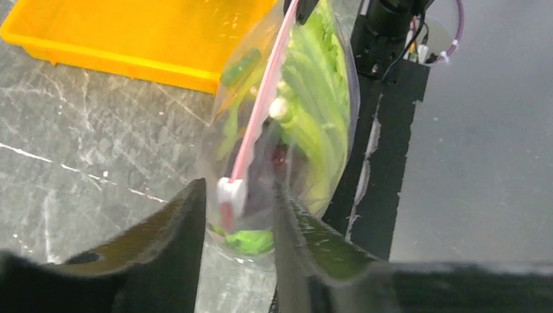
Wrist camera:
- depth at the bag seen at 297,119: 0.22 meters
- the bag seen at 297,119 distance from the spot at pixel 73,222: 0.37 meters
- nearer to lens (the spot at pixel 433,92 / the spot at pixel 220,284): the spot at pixel 220,284
